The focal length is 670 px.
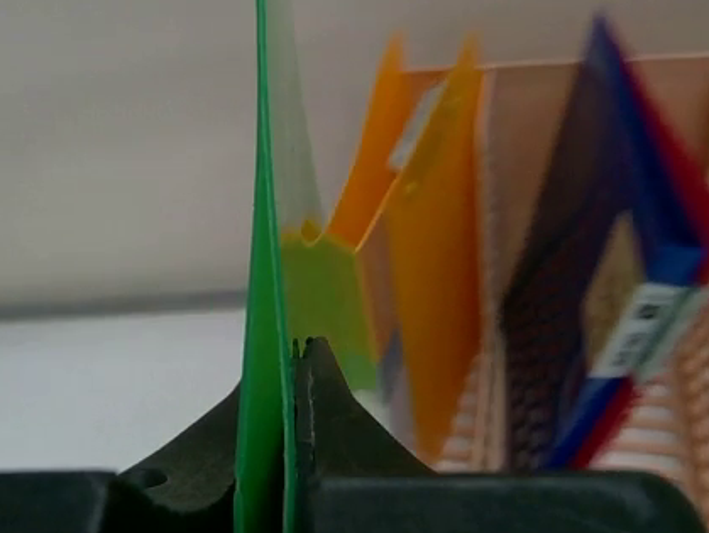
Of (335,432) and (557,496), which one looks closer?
(557,496)

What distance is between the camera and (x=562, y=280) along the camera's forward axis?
45.4 centimetres

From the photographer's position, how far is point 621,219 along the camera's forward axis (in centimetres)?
34.9

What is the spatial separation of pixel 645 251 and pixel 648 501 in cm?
30.1

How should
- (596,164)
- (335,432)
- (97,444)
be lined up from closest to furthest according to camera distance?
(335,432) < (596,164) < (97,444)

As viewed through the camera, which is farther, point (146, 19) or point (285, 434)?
point (146, 19)

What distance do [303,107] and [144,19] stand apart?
157mm

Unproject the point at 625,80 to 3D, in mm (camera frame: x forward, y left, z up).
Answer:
(392, -156, 108)

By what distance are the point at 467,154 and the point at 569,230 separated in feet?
0.299

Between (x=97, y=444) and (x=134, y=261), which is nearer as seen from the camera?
(x=97, y=444)

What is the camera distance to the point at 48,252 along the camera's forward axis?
0.767 metres

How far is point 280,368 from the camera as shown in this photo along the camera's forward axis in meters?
0.121

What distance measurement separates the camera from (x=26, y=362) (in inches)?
29.91

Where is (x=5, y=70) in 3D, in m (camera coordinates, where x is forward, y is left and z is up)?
(0.607, 0.326, 0.184)

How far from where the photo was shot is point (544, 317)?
495mm

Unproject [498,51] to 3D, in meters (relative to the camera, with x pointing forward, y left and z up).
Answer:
(0.567, -0.121, 0.181)

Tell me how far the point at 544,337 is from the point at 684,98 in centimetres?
19.4

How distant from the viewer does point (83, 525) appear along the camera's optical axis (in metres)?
0.032

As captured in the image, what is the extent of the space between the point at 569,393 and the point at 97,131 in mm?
499

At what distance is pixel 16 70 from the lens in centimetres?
60.7

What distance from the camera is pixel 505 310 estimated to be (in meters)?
0.621

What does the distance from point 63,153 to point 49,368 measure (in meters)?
0.250

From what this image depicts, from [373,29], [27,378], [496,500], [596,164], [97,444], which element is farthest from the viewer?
[27,378]
